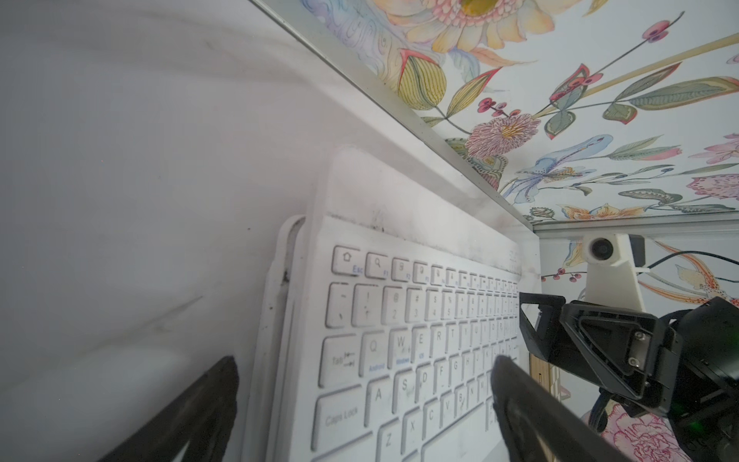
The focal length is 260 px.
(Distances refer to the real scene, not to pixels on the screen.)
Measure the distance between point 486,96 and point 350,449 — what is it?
10.86 inches

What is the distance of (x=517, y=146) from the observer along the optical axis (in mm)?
342

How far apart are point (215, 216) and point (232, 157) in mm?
25

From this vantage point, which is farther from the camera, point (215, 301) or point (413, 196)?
point (413, 196)

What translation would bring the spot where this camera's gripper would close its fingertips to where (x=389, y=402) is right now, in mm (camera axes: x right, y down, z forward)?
(9, 17, 9)

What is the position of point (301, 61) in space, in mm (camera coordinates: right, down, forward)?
(-34, -82, 137)

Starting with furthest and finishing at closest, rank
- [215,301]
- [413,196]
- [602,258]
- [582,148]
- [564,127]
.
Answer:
1. [582,148]
2. [564,127]
3. [602,258]
4. [413,196]
5. [215,301]

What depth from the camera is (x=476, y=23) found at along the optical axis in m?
0.180

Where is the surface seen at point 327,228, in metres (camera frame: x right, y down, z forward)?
(-0.013, 0.001, 0.086)

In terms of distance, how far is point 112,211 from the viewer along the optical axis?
0.080m

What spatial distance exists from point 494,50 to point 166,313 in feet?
0.838

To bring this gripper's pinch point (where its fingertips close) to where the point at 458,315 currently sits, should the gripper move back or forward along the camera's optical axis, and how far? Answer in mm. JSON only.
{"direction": "forward", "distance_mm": 56}

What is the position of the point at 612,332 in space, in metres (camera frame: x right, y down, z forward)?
(0.202, 0.082, 0.212)

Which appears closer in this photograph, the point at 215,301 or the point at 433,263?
the point at 215,301

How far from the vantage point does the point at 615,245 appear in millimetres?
244

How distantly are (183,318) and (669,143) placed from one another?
51.1 centimetres

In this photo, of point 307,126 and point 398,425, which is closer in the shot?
point 398,425

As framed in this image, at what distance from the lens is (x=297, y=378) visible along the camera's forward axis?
7.7 centimetres

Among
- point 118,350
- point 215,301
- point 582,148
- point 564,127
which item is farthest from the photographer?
point 582,148

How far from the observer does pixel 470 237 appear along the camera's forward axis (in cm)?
16.3

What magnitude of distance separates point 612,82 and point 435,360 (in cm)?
28.2

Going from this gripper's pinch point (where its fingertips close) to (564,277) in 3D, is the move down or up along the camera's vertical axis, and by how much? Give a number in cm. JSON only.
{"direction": "down", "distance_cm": 7.1}

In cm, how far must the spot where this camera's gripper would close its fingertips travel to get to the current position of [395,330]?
2.0

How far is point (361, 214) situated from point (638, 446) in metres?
0.802

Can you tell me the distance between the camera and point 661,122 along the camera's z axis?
0.929 feet

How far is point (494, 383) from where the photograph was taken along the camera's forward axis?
0.094 metres

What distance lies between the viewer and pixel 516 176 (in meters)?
0.433
